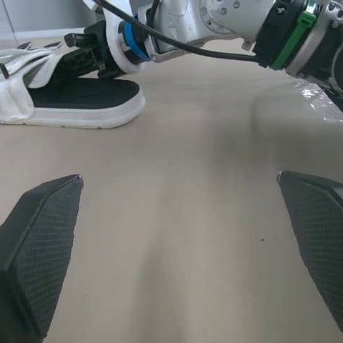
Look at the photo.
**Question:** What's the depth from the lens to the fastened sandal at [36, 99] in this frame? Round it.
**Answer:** 31 cm.

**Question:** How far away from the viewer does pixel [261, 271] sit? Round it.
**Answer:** 17 cm.

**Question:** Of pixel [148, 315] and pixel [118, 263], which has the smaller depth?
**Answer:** Pixel [148, 315].

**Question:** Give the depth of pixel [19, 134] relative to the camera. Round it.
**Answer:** 31 cm.

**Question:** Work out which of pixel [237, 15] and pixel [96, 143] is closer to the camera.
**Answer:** Pixel [237, 15].

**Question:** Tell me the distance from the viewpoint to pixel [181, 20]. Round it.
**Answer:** 26 cm.

